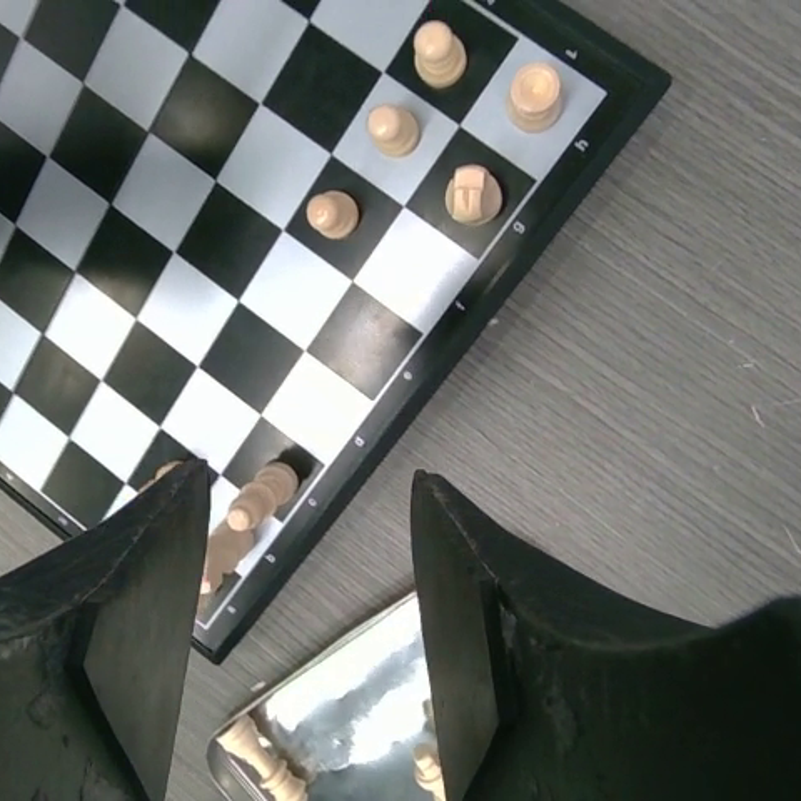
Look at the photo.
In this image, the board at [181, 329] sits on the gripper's left.
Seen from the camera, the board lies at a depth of 283 millimeters.
